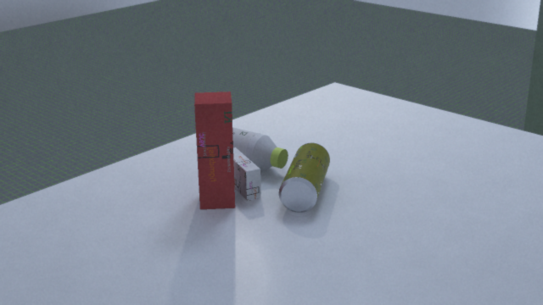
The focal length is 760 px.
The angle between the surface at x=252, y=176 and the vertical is 0°.
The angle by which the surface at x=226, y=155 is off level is 90°.
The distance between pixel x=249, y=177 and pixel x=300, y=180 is 83 millimetres.
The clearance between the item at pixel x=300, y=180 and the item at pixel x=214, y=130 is 61 millimetres.
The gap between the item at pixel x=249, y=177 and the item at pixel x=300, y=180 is 33 millimetres.
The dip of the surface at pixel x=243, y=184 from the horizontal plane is 90°.
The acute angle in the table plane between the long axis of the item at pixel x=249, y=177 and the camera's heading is 25°.
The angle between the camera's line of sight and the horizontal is 23°.
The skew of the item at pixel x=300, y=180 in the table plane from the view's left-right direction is 78°.
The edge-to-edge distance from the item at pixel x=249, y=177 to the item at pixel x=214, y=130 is 6 millimetres.
